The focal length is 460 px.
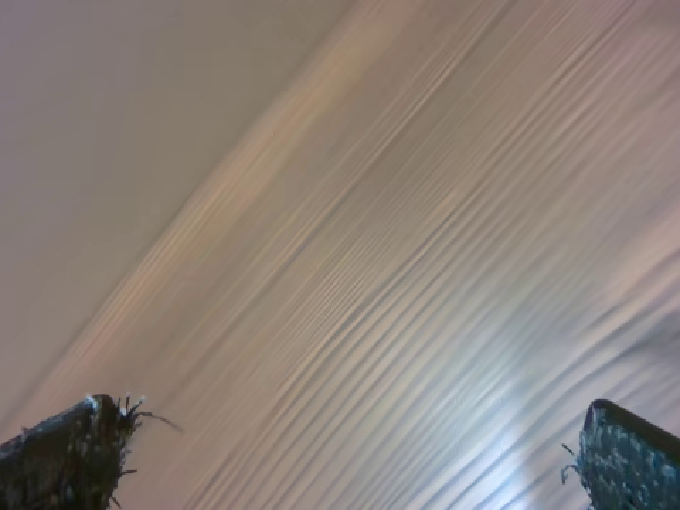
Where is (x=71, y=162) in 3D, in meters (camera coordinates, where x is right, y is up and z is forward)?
(-0.241, 0.084, 0.421)

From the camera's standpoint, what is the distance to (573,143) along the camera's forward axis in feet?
1.002

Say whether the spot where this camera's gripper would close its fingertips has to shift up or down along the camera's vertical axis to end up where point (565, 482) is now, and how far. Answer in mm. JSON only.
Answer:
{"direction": "down", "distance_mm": 87}

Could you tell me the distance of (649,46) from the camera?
30.2 cm

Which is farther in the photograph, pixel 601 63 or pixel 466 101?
pixel 466 101

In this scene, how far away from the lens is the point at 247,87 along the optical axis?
0.476 meters

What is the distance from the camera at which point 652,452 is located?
0.229 feet

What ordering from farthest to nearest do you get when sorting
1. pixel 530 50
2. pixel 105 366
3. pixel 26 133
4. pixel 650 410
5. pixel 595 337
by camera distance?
pixel 105 366
pixel 26 133
pixel 530 50
pixel 595 337
pixel 650 410

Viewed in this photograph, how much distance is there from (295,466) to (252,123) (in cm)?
34.4

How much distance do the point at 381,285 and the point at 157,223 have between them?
0.935 ft

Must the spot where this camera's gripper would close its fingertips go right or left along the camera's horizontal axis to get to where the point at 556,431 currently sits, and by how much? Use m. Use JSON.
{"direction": "right", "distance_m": 0.117}

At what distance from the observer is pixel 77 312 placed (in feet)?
1.669

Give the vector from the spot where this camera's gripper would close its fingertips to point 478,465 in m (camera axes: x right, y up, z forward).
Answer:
(0.077, -0.089, 0.170)

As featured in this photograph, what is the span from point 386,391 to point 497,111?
22.5 cm

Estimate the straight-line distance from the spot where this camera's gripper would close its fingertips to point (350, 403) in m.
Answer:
0.236

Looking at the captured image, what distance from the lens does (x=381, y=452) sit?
0.296 metres

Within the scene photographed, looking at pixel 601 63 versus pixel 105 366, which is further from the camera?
pixel 105 366

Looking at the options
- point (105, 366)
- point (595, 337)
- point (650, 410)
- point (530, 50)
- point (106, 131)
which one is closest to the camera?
point (650, 410)

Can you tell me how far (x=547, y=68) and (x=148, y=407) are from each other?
17.36 inches

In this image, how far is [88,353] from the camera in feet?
1.641

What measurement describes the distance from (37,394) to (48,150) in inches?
11.13

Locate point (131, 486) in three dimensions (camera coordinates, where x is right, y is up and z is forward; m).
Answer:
(-0.178, -0.198, 0.398)

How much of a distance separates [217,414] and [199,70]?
0.313 meters

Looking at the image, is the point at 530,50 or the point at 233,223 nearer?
the point at 530,50

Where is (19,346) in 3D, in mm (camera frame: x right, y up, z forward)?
(-335, -96, 493)

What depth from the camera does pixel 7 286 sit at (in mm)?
452

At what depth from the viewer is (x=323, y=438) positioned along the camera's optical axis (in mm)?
322
